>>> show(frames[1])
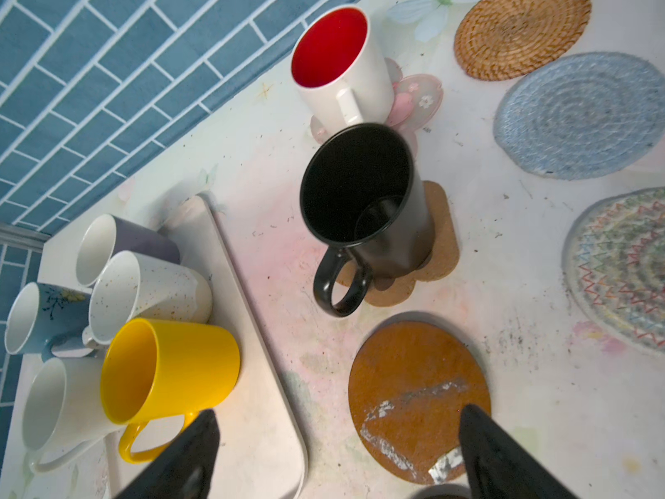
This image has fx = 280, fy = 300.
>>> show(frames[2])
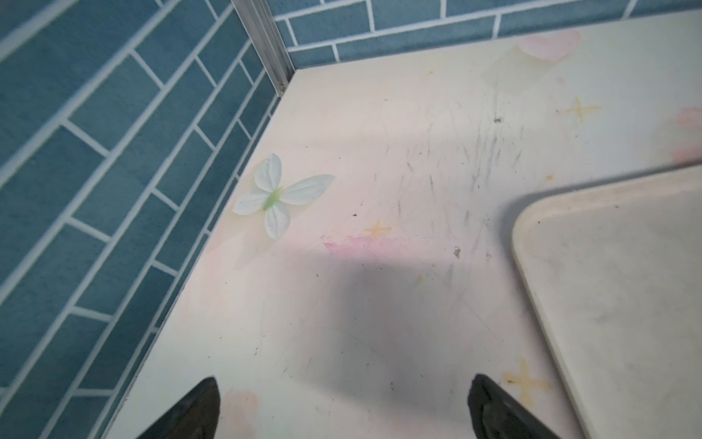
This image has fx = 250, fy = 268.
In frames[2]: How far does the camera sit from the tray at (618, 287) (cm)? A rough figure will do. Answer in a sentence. It's about 16 cm away.
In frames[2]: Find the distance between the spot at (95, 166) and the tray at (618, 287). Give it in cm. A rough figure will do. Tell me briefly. Just about 42 cm.
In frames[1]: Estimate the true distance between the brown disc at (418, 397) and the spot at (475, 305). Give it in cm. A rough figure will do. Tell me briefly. Around 8 cm, point to point.
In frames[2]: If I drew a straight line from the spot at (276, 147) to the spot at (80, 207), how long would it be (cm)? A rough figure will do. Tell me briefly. ~20 cm
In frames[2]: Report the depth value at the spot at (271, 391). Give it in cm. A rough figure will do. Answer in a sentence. Its depth is about 18 cm.
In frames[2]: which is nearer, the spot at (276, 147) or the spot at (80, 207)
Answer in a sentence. That would be the spot at (80, 207).
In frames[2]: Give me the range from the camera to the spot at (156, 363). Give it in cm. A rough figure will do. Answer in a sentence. It's about 22 cm away.
